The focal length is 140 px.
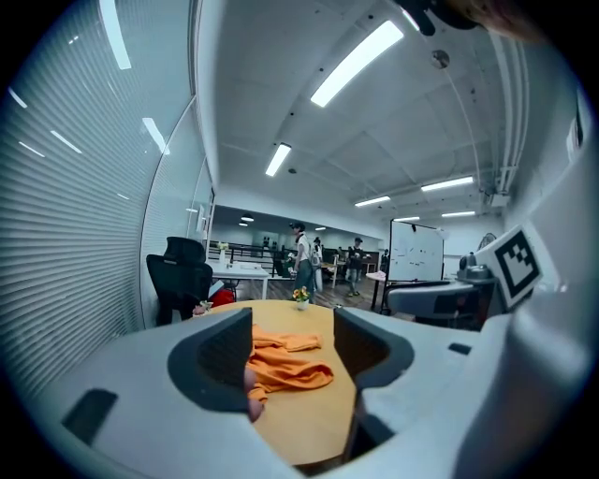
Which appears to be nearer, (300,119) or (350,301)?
(300,119)

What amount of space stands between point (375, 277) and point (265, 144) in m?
3.772

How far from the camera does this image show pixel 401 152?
8.345 ft

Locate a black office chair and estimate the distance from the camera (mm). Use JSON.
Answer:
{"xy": [178, 277], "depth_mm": 748}

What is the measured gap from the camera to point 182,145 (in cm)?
94.1

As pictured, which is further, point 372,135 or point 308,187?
point 308,187

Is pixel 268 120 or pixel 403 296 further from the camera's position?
pixel 268 120

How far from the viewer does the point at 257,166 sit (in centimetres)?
375.2

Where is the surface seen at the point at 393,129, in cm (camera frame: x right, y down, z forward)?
(192.4, -219.1, 203.9)

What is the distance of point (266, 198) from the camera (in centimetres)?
409.2

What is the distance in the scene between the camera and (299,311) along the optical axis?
88.9 cm

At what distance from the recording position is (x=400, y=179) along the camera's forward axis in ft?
11.654

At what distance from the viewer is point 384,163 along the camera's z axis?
3094mm

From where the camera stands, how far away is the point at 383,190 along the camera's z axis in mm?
4430

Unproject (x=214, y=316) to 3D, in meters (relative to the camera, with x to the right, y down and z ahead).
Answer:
(-0.044, 0.042, 0.064)

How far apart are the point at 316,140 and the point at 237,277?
3239 mm

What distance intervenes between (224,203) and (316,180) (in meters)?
3.059

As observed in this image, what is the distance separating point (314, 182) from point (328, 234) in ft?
6.394
